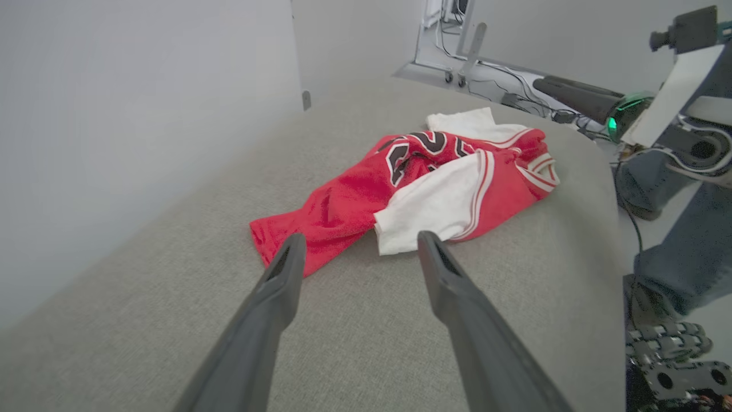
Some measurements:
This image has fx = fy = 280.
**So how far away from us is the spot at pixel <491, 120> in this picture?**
0.486 m

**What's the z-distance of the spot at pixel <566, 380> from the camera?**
0.233 m

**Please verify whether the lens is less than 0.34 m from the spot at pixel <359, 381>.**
yes

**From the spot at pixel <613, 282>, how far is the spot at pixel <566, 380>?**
0.147 m

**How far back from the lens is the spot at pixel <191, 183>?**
0.489 m

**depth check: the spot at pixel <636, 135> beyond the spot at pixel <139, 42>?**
no

